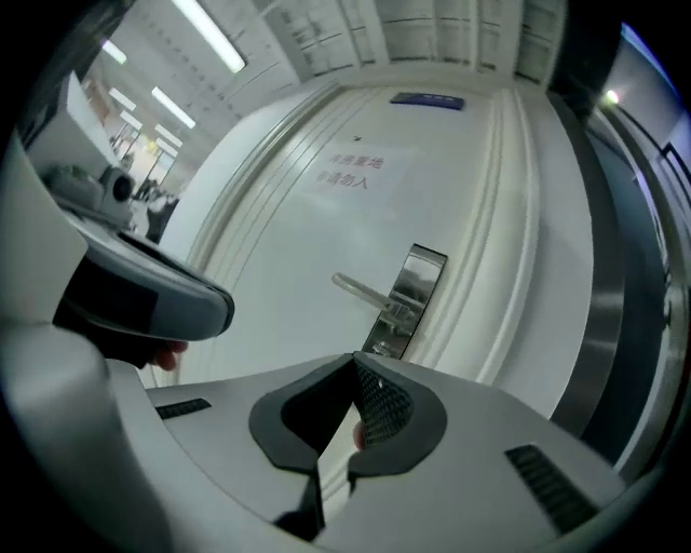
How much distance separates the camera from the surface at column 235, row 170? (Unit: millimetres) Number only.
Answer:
574
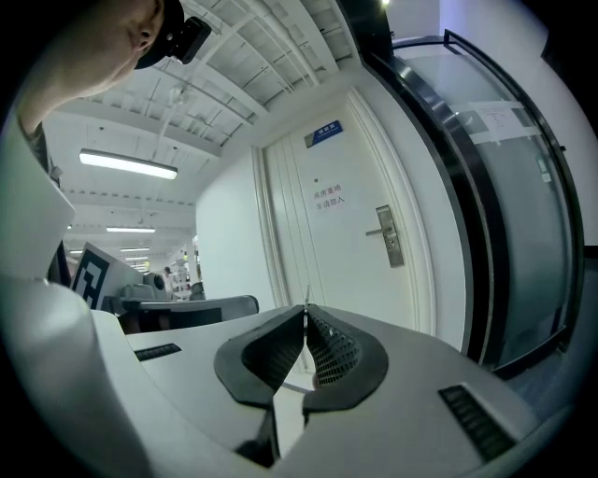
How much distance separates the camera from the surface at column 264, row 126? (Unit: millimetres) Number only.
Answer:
1156
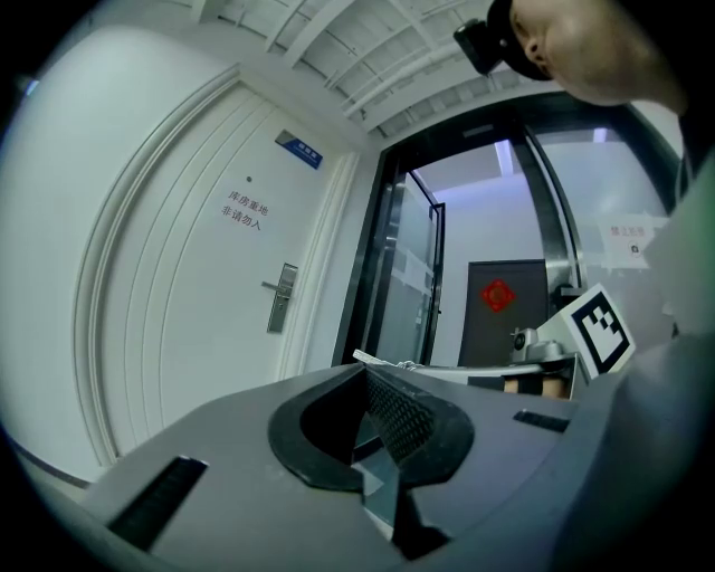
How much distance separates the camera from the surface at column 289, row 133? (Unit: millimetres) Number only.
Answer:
725
